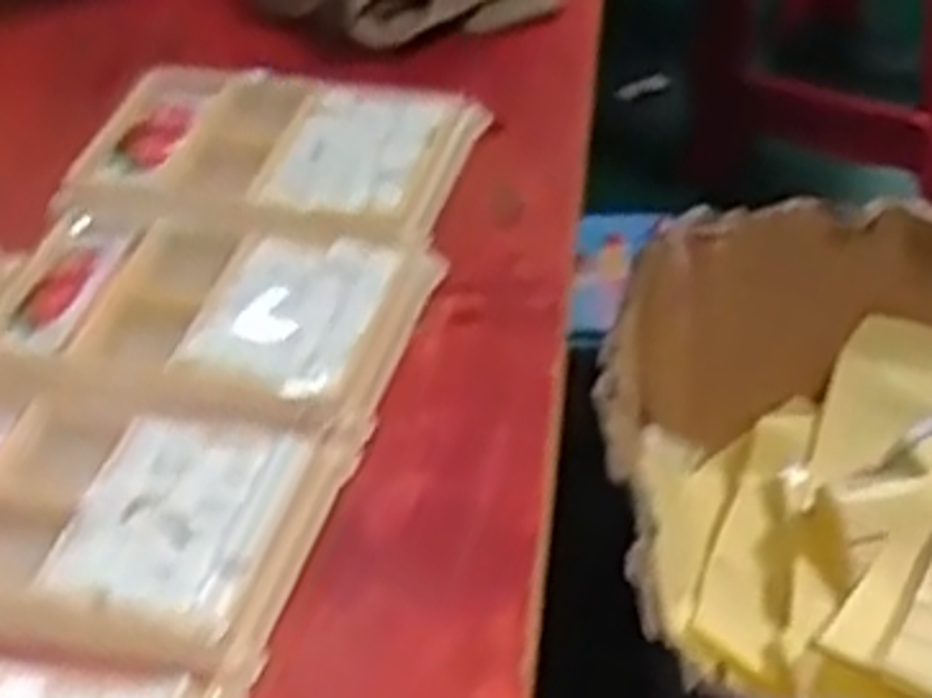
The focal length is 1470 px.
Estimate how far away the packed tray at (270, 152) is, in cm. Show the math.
Opposite edges: (94, 136), (462, 168)
Actual size ≈ 13.1 cm
Size in the image = √((462 − 94)² + (168 − 136)²) = 369 px
Distance from the camera = focal length × actual size / size in the image = 1470 × 13.1 / 369 = 52.2 cm
